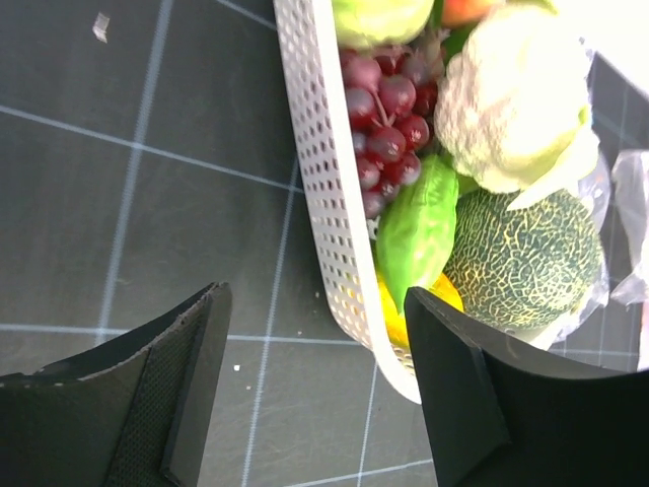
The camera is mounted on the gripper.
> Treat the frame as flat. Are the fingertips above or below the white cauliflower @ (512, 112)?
below
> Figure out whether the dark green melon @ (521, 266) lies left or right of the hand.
right
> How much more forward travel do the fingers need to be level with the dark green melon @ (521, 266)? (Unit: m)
0.074
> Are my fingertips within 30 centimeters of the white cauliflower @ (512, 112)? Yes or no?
yes
